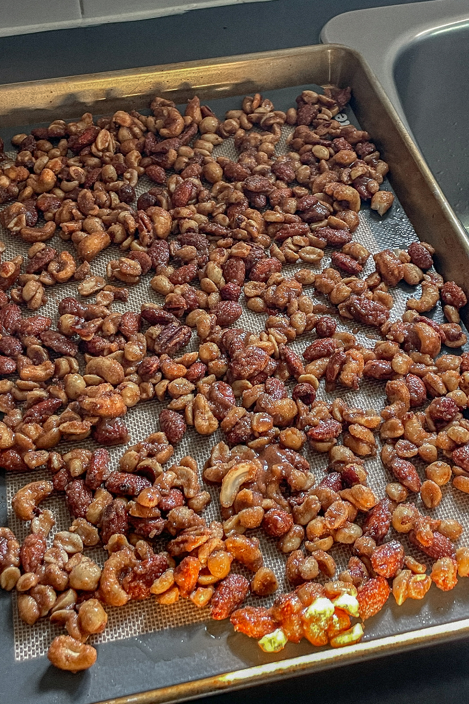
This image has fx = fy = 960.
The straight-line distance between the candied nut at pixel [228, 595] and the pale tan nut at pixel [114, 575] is 55 mm.
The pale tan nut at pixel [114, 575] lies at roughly 453 mm from the camera.
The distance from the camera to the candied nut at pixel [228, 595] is 450 mm.
